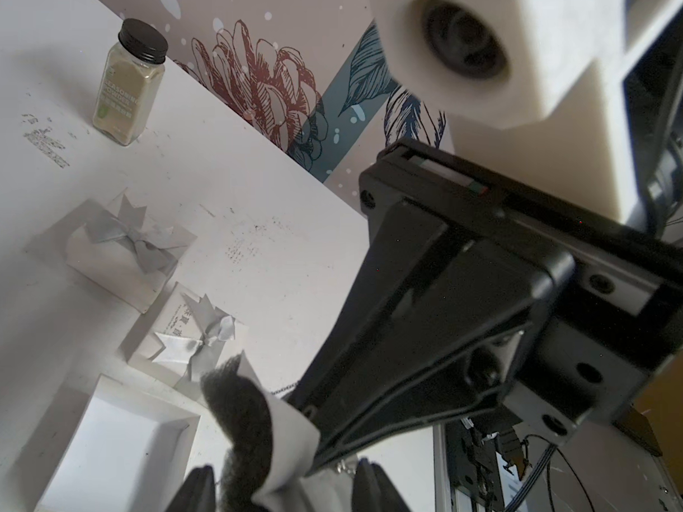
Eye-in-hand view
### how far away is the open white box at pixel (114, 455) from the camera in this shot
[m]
around 0.221 m

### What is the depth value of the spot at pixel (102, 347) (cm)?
around 25.2 cm

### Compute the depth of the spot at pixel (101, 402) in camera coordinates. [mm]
around 232 mm

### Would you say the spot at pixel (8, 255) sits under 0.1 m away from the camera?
no

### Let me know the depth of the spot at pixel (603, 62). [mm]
around 72 mm

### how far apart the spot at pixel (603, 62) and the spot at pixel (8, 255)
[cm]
around 33.7 cm

